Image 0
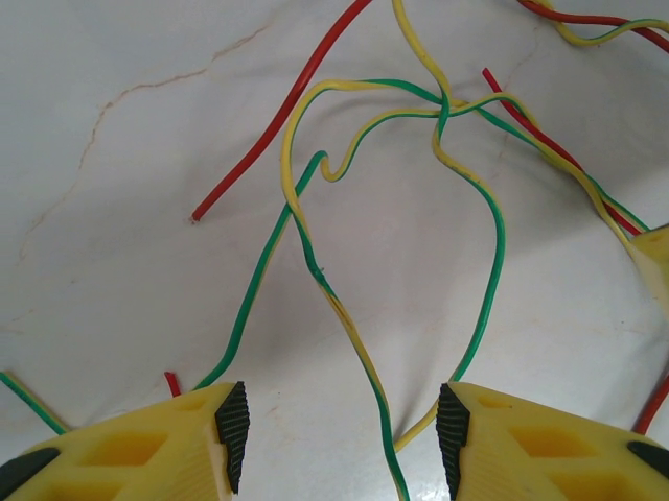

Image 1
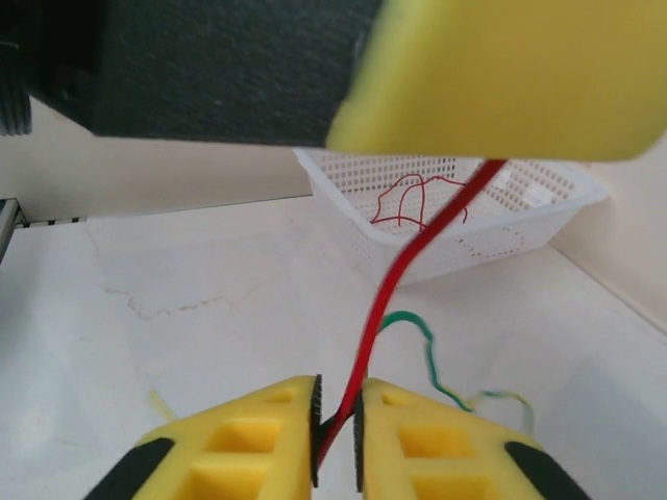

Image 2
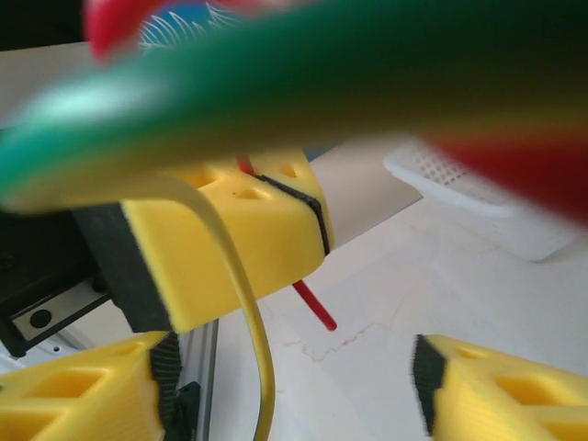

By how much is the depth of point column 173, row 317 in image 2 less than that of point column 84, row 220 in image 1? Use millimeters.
497
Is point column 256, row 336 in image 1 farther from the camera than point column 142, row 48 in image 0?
yep
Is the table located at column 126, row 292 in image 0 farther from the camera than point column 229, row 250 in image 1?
nope
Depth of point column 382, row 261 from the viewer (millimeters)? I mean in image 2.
511
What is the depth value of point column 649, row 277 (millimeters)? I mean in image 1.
493
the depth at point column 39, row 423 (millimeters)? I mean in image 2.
61
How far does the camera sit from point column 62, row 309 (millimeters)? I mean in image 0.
143
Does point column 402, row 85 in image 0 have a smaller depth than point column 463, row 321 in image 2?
yep
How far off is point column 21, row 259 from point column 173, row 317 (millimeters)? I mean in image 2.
58
